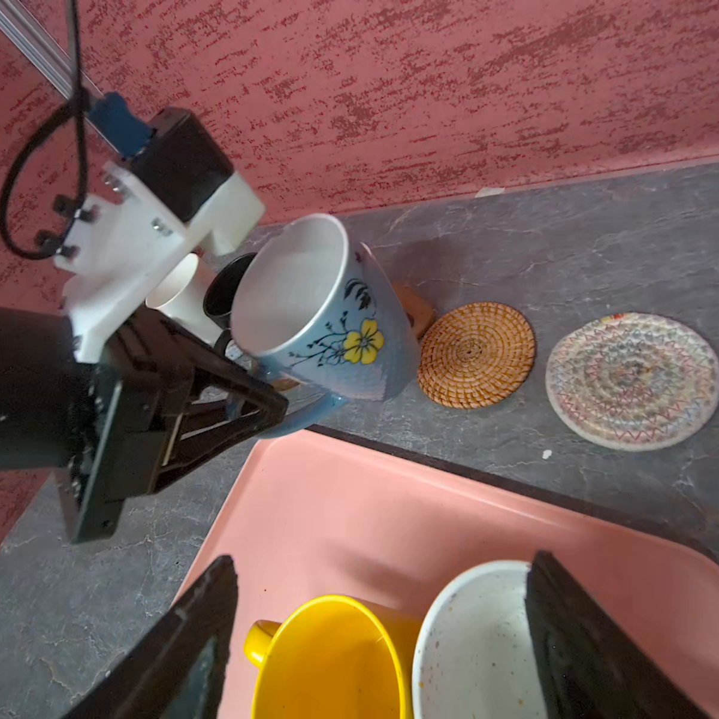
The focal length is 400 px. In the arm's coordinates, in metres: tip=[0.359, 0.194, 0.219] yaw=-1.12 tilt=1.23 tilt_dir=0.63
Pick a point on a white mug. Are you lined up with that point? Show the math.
White mug: pixel (473, 642)
Where the gripper would land if lowered vertically: (535, 665)
Offset right in the picture ≈ -0.026 m
Offset up in the picture ≈ 0.009 m
Picture right, in the arm's axes = (cos(yaw), sin(yaw)) = (cos(-1.12), sin(-1.12)) = (0.436, -0.900)
Picture up, in the arm's axes = (-sin(yaw), cos(yaw)) = (0.900, 0.436)
Move = offset right * picture right + offset up * picture up = -0.026 * (0.436, -0.900) + 0.009 * (0.900, 0.436) = (-0.003, 0.027) m
Goal = tip + move = (0.359, 0.194) + (-0.003, 0.027) = (0.356, 0.221) m
Length of the move = sqrt((-0.003)^2 + 0.027^2) = 0.027 m
Lined up (within 0.02 m)? 0.027 >= 0.02, so no
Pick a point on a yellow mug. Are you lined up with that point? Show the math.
Yellow mug: pixel (331, 659)
Where the gripper would land if lowered vertically: (535, 665)
Offset right in the picture ≈ -0.104 m
Offset up in the picture ≈ 0.004 m
Picture right, in the arm's axes = (cos(yaw), sin(yaw)) = (cos(-1.12), sin(-1.12)) = (0.436, -0.900)
Picture up, in the arm's axes = (-sin(yaw), cos(yaw)) = (0.900, 0.436)
Move = offset right * picture right + offset up * picture up = -0.104 * (0.436, -0.900) + 0.004 * (0.900, 0.436) = (-0.042, 0.095) m
Goal = tip + move = (0.359, 0.194) + (-0.042, 0.095) = (0.317, 0.289) m
Length of the move = sqrt((-0.042)^2 + 0.095^2) = 0.104 m
Lined up (within 0.02 m)? 0.104 >= 0.02, so no
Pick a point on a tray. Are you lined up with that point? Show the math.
Tray: pixel (337, 498)
Where the gripper would land if lowered vertically: (535, 665)
Offset right in the picture ≈ -0.135 m
Offset up in the picture ≈ 0.116 m
Picture right, in the arm's axes = (cos(yaw), sin(yaw)) = (cos(-1.12), sin(-1.12)) = (0.436, -0.900)
Picture up, in the arm's axes = (-sin(yaw), cos(yaw)) = (0.900, 0.436)
Move = offset right * picture right + offset up * picture up = -0.135 * (0.436, -0.900) + 0.116 * (0.900, 0.436) = (0.046, 0.172) m
Goal = tip + move = (0.359, 0.194) + (0.046, 0.172) = (0.405, 0.366) m
Length of the move = sqrt(0.046^2 + 0.172^2) = 0.178 m
Lined up (within 0.02 m)? 0.178 >= 0.02, so no
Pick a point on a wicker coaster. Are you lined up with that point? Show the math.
Wicker coaster: pixel (476, 355)
Where the gripper would land if lowered vertically: (535, 665)
Offset right in the picture ≈ 0.006 m (as if seen from straight overhead; perspective puts the point's pixel left of the landing spot)
Offset up in the picture ≈ 0.207 m
Picture right, in the arm's axes = (cos(yaw), sin(yaw)) = (cos(-1.12), sin(-1.12)) = (0.436, -0.900)
Picture up, in the arm's axes = (-sin(yaw), cos(yaw)) = (0.900, 0.436)
Move = offset right * picture right + offset up * picture up = 0.006 * (0.436, -0.900) + 0.207 * (0.900, 0.436) = (0.189, 0.085) m
Goal = tip + move = (0.359, 0.194) + (0.189, 0.085) = (0.548, 0.279) m
Length of the move = sqrt(0.189^2 + 0.085^2) = 0.207 m
Lined up (within 0.02 m)? 0.207 >= 0.02, so no
